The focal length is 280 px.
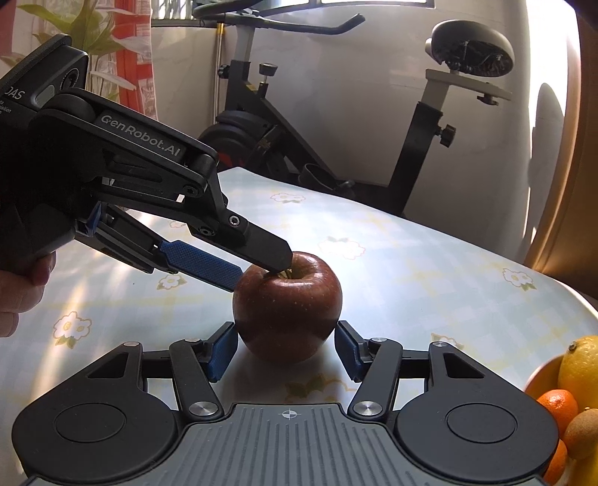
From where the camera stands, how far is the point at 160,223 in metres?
0.318

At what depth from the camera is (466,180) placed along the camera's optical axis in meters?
0.722

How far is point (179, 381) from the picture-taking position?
6.9 cm

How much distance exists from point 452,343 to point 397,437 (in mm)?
152

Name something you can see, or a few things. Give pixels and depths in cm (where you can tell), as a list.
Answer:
- dark red apple (287, 306): 11.5 cm
- mandarin (557, 407)
- exercise bike (261, 131): 75.7 cm
- lemon (583, 366)
- kiwi (583, 433)
- orange bowl (541, 378)

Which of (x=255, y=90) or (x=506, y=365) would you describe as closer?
(x=506, y=365)

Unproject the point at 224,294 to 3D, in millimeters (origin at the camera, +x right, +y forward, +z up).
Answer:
(-49, 216, -25)

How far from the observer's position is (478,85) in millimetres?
387

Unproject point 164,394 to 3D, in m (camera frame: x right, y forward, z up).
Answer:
(-0.068, 0.132, -0.073)

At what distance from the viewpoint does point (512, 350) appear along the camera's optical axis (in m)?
0.150

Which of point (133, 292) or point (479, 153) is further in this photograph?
point (479, 153)

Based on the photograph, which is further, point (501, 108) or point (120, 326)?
point (501, 108)

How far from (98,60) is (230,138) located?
0.492 meters

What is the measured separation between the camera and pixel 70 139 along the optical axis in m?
0.069

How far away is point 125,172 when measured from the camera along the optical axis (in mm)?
85

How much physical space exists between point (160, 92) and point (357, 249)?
1.056 m

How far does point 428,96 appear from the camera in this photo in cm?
47.5

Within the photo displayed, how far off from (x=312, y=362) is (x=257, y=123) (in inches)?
30.24
